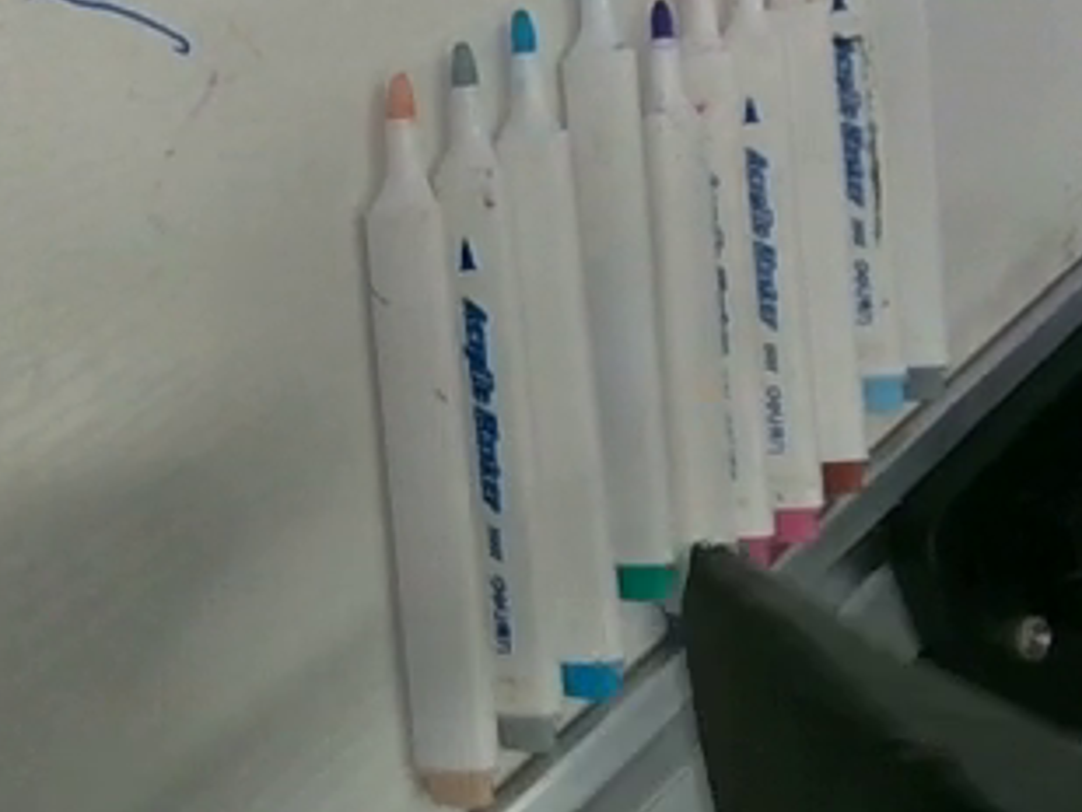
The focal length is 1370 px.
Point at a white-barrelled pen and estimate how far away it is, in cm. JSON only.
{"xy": [411, 295], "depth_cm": 21.3}
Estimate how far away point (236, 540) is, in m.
0.198
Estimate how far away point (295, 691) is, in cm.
20.3
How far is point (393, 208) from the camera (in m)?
0.212
